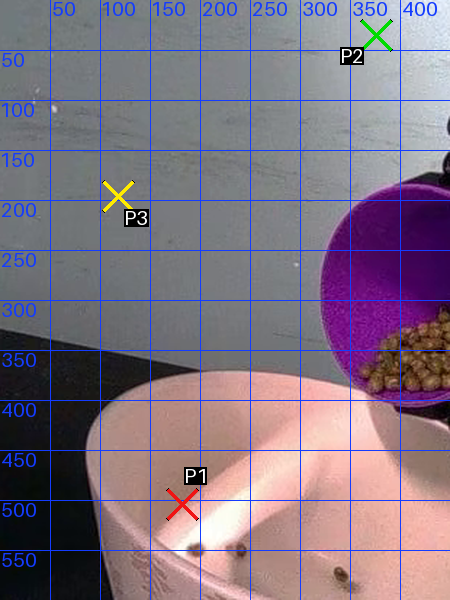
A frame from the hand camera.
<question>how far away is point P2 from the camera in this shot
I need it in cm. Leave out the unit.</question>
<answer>64.2</answer>
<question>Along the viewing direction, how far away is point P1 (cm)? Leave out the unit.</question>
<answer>21.4</answer>
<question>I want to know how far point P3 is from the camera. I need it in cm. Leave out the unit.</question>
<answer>72.1</answer>
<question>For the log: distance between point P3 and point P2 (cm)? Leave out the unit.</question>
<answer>34.6</answer>
